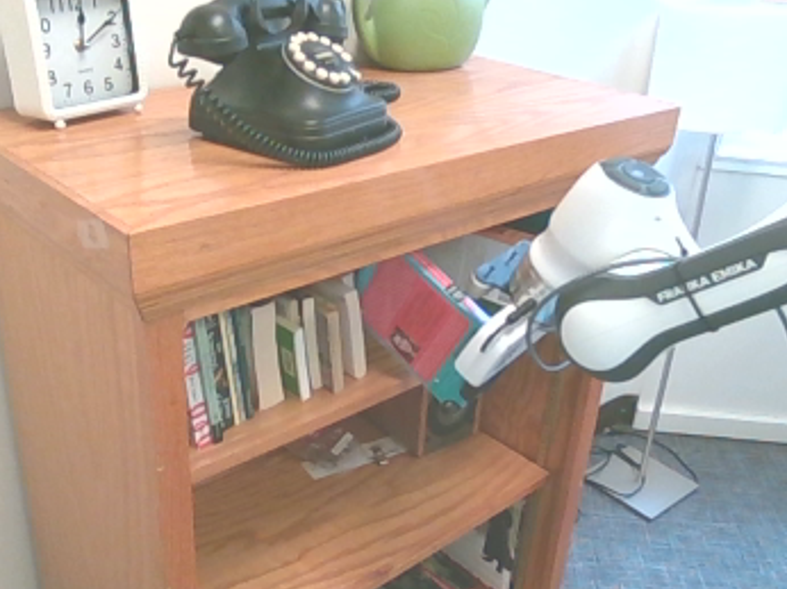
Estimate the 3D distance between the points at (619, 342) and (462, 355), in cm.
20.1
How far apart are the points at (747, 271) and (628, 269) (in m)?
0.120
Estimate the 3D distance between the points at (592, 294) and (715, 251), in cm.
10.7
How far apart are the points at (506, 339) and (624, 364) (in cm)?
15.3
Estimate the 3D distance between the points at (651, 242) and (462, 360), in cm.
21.9
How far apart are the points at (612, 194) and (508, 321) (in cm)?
15.7
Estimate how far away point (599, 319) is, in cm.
77.3
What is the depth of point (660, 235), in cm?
82.9
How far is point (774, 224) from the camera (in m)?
0.683
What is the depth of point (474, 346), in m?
0.925
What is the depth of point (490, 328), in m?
0.913
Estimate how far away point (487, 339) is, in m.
0.901
